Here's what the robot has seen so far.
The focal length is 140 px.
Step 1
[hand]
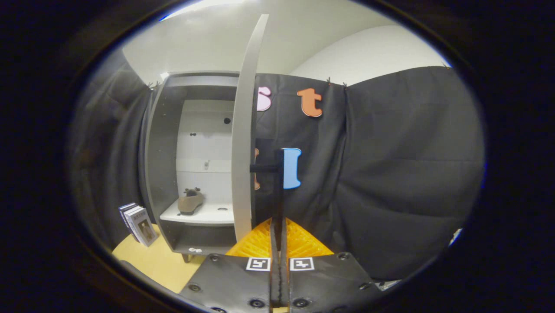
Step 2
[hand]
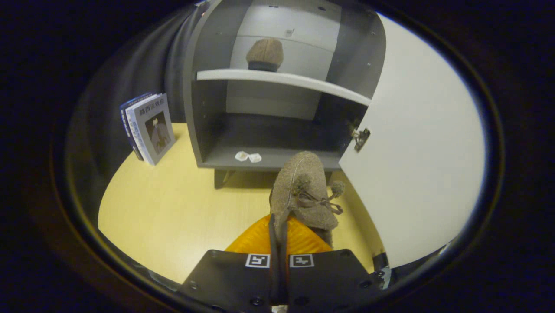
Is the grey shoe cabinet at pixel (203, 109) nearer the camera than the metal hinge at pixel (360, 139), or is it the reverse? The grey shoe cabinet
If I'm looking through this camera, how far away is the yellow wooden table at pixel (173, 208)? 273 millimetres
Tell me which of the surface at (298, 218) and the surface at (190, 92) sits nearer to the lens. The surface at (298, 218)
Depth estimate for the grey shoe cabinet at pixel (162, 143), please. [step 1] 421 millimetres
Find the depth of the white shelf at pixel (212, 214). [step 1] 464 millimetres
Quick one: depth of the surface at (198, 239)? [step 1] 480 millimetres
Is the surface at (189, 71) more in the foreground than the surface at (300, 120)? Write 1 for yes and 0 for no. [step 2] 1
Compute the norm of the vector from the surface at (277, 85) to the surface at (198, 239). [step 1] 1275 millimetres
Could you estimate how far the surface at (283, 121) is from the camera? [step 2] 471 millimetres
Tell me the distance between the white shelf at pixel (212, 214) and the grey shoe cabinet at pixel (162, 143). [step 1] 382 millimetres
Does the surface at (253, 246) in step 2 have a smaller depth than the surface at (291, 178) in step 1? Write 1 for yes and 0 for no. 1
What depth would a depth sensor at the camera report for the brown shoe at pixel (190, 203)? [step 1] 430 millimetres
